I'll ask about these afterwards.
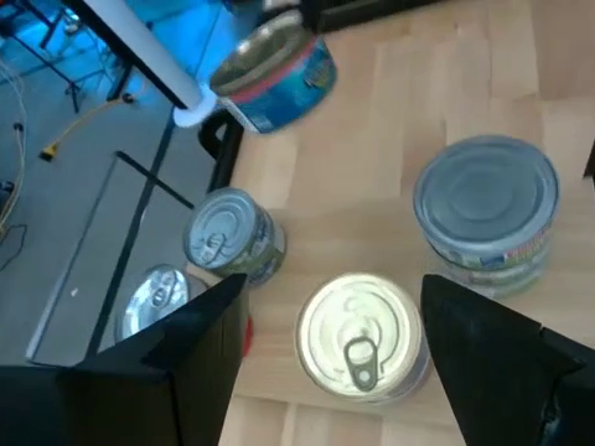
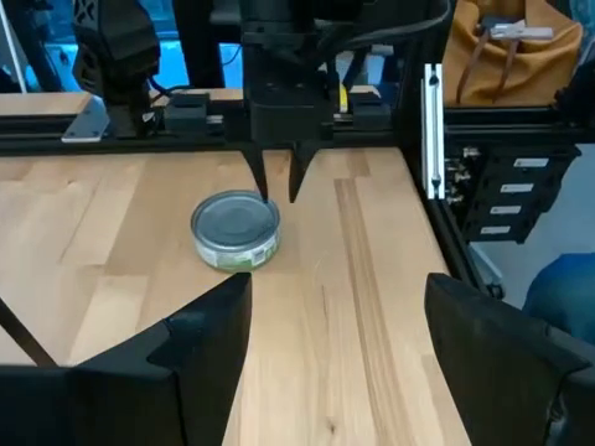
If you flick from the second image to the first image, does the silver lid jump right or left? right
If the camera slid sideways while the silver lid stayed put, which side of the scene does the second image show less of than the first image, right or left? left
